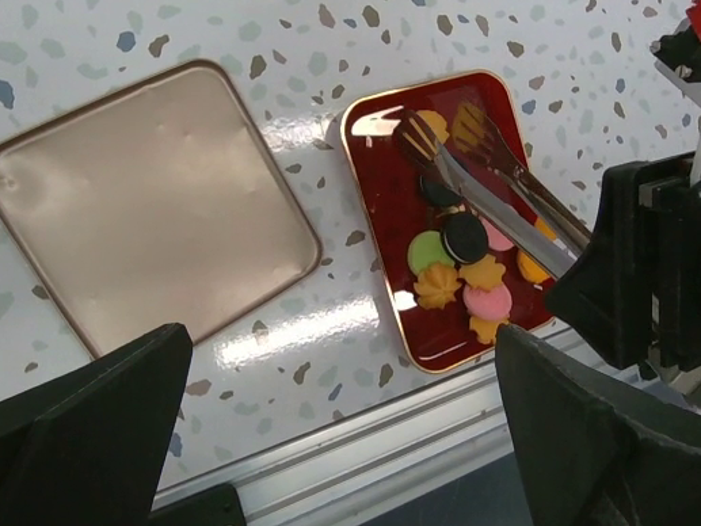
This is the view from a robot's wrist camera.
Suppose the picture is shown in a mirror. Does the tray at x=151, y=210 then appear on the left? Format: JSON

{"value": "no"}

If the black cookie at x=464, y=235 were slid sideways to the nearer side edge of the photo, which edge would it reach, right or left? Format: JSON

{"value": "right"}

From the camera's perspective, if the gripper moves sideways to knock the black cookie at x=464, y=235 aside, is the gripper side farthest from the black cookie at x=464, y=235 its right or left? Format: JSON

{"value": "left"}

